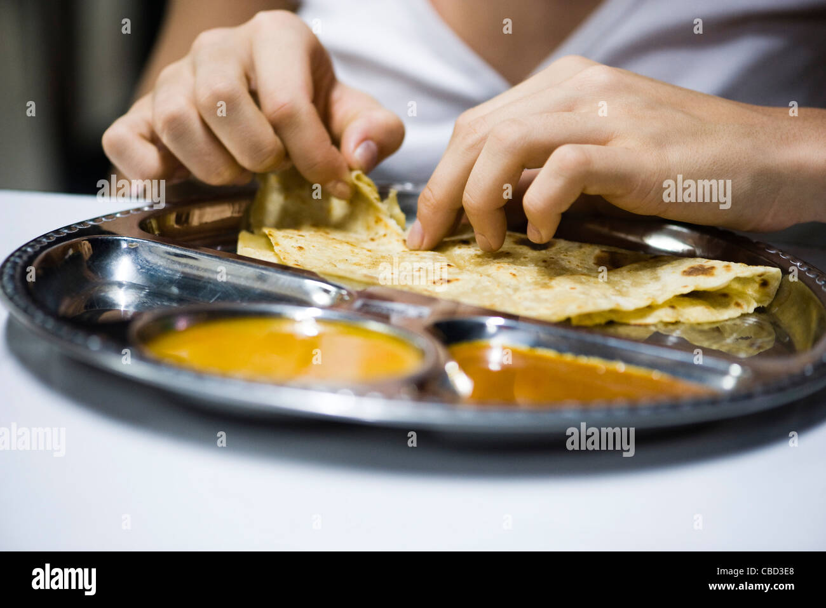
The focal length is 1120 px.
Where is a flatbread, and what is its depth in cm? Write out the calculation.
Pixel: (499, 272)
Endpoints: (251, 223), (763, 305)
Span in the image = sqrt((763 - 251)^2 + (305 - 223)^2) = 519 px
True span: about 20.1 cm
Depth = focal length * true span / span in the image = 1120 * 20.1 / 519 = 43.4 cm
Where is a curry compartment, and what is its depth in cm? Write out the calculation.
Pixel: (570, 366)
Endpoints: (449, 354), (749, 381)
Span in the image = sqrt((749 - 449)^2 + (381 - 354)^2) = 301 px
True span: about 9.5 cm
Depth = focal length * true span / span in the image = 1120 * 9.5 / 301 = 35.3 cm
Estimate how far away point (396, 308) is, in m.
0.379
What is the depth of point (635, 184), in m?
0.419
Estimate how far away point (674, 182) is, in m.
0.427
